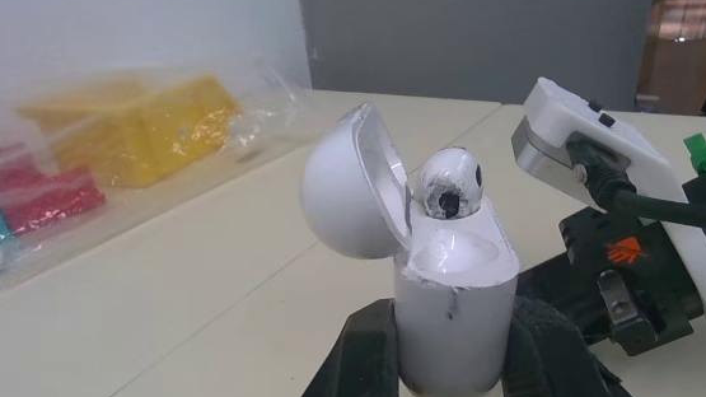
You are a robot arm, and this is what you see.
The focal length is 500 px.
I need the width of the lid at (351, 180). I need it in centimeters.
1.8cm.

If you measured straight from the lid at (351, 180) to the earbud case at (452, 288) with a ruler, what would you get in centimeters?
2.1cm.

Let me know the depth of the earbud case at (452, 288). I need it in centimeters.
7.4cm.

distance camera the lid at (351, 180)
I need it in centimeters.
7.2cm.

